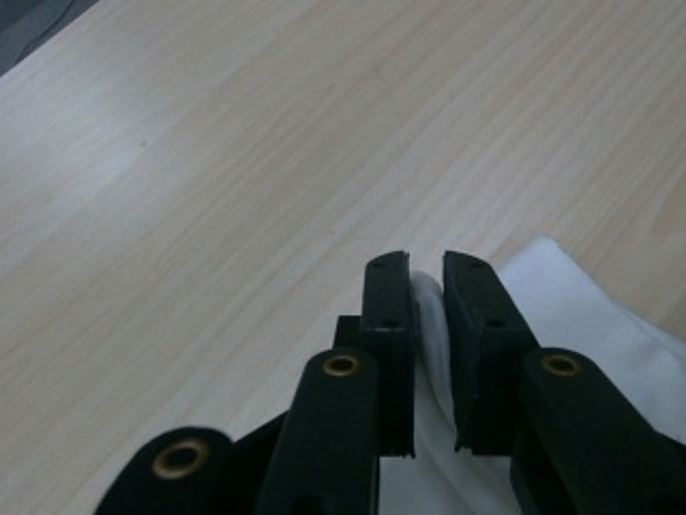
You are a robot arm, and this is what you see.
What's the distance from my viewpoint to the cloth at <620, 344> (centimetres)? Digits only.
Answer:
17.0
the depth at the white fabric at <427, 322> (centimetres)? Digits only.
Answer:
9.7
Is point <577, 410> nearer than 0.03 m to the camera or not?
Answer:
Nope.
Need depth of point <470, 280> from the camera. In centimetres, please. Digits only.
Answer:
9.3
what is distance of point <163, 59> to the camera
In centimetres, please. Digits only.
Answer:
28.5
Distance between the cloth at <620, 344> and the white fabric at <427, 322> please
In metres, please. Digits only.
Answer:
0.117
